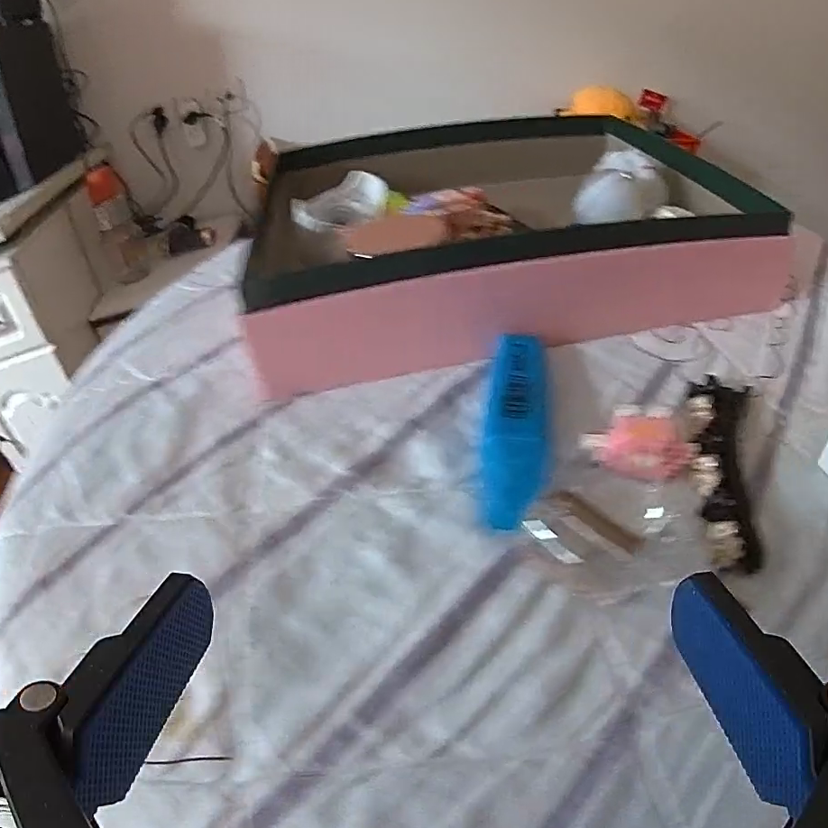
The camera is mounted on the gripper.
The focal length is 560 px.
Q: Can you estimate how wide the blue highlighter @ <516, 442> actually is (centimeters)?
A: Around 2.6 centimeters across.
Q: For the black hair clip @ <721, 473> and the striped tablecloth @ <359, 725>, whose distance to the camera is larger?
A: The black hair clip.
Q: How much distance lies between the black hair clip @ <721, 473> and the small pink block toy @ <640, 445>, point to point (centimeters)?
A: roughly 3.1 centimeters
